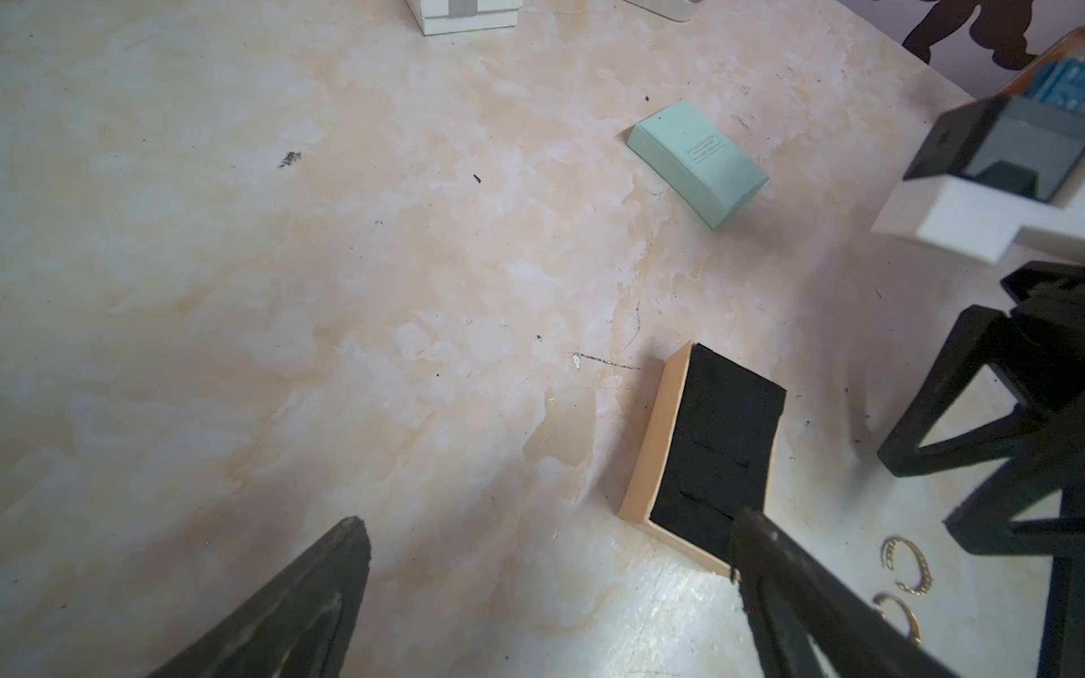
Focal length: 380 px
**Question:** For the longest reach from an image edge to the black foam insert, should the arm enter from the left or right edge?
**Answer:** left

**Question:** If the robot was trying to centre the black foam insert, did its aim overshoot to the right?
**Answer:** no

